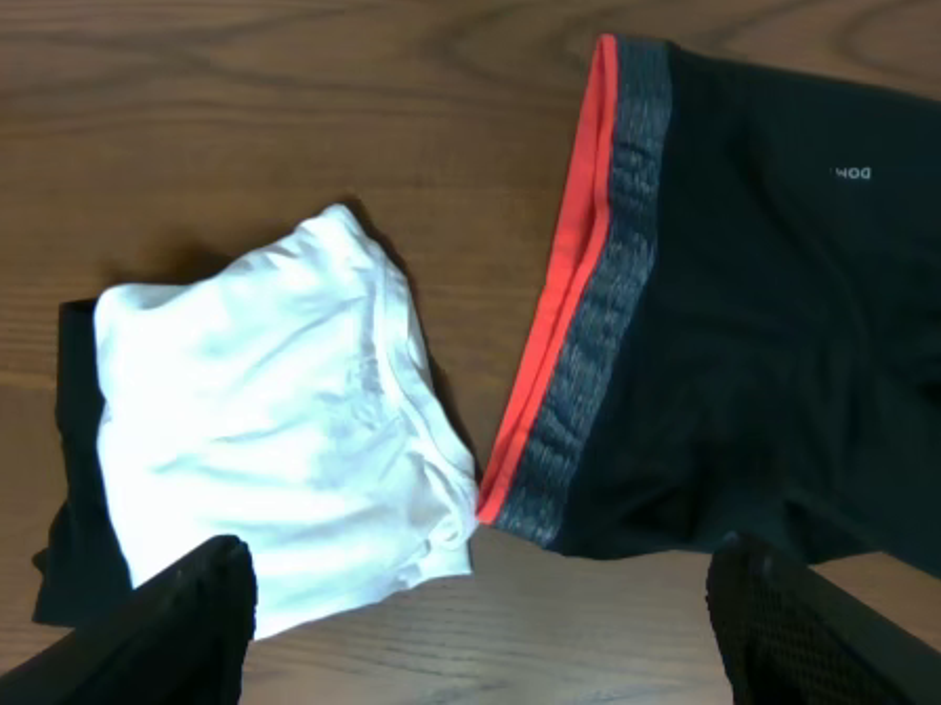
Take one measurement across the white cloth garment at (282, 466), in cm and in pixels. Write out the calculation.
True size ≈ 20.7 cm
Edge pixels: (217, 275), (333, 612)
Size in pixels = sqrt((333 - 217)^2 + (612 - 275)^2) = 356 px
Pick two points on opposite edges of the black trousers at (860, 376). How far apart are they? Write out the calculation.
True size ≈ 31.5 cm
Edge pixels: (822, 558), (919, 100)
Size in pixels = sqrt((919 - 822)^2 + (558 - 100)^2) = 468 px
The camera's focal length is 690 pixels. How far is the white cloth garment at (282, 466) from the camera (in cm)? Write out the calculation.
Distance = focal length * true size / size in pixels = 690 * 20.7 / 356 = 40.1 cm
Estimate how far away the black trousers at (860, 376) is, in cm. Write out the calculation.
Distance = focal length * true size / size in pixels = 690 * 31.5 / 468 = 46.4 cm
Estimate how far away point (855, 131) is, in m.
0.463
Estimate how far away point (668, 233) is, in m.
0.456
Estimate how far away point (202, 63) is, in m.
0.517
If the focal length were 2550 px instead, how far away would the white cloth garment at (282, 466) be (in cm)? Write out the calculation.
Distance = focal length * true size / size in pixels = 2550 * 20.7 / 356 = 148.3 cm
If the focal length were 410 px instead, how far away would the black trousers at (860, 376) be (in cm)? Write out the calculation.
Distance = focal length * true size / size in pixels = 410 * 31.5 / 468 = 27.6 cm
